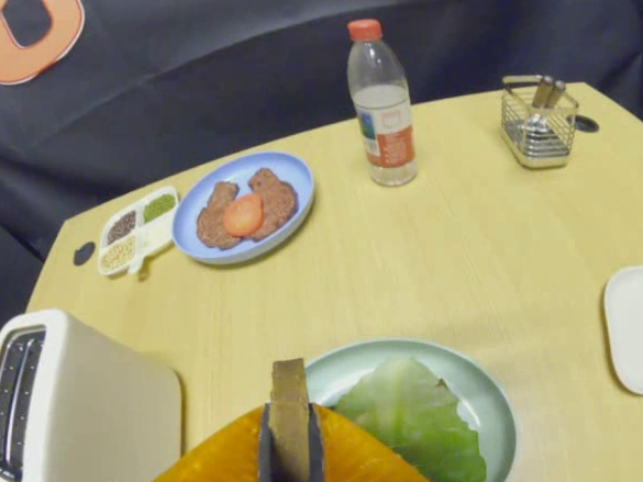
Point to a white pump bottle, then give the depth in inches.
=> This photo doesn't show any white pump bottle.
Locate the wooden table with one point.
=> column 462, row 259
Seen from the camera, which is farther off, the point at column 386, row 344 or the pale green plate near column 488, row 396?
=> The point at column 386, row 344 is more distant.
